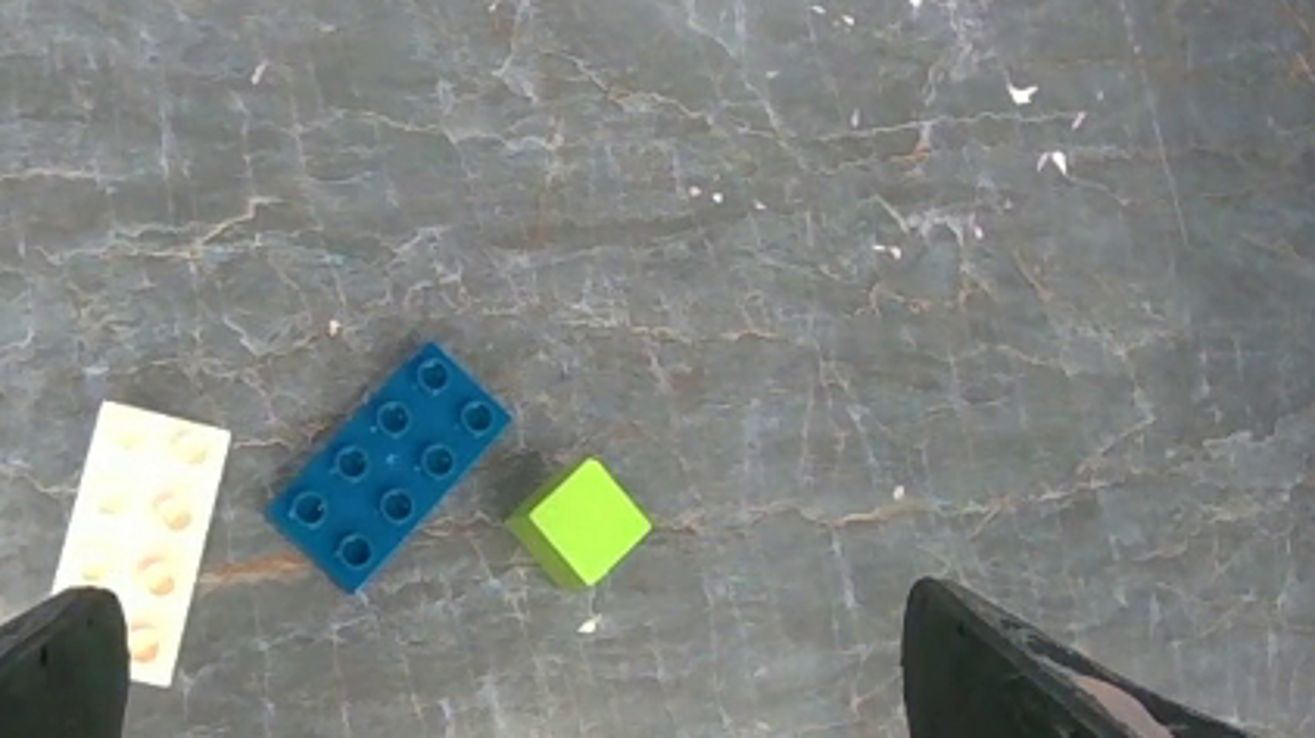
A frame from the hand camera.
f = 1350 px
- Would the green cube at (584, 524) have to move rightward in the image to sit directly above or below the blue block at (353, 506)?
= no
- If the blue block at (353, 506) had been mistakenly moved to exactly where the green cube at (584, 524) is, which way would it need to go back in the image, right or left?
= left
